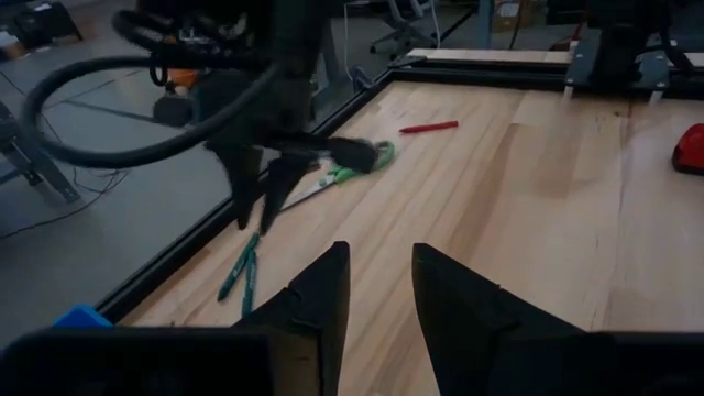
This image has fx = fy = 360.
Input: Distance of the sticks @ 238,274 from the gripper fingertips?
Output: 0.290m
